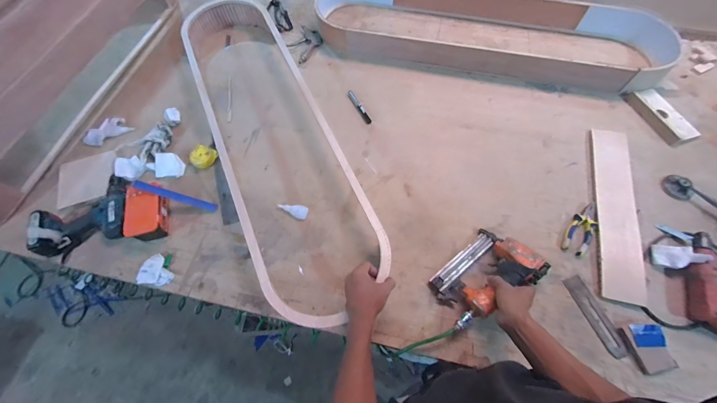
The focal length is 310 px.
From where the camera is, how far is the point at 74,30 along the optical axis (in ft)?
3.093

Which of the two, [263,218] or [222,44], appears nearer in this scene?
[263,218]

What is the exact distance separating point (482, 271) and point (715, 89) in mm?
935

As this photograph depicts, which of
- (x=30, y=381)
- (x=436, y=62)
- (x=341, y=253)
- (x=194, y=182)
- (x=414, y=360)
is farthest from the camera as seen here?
(x=30, y=381)

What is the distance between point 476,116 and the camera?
1.002m

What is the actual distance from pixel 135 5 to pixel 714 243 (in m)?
1.821

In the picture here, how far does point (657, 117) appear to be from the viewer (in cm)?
91.4

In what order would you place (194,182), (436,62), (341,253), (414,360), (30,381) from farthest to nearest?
(30,381) → (436,62) → (194,182) → (341,253) → (414,360)

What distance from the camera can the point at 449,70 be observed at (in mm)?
1097

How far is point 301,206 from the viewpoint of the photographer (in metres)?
0.845

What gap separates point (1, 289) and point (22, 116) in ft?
3.922

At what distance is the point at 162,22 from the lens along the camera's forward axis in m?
1.180

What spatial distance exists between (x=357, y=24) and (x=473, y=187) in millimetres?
722

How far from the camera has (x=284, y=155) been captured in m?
0.935

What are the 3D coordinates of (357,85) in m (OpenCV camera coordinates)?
(-0.002, -0.390, 1.046)

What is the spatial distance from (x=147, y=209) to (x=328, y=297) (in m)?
0.504

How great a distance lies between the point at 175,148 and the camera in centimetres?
95.6

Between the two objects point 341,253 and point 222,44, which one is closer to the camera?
point 341,253

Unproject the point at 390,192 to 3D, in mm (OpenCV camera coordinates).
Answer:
(88, -25, 862)

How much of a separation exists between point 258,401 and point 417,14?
1716 millimetres

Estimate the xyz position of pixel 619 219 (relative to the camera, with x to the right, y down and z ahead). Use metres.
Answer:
(0.655, 0.045, 0.784)

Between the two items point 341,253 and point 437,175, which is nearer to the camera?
point 341,253

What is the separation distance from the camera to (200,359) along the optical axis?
55.41 inches
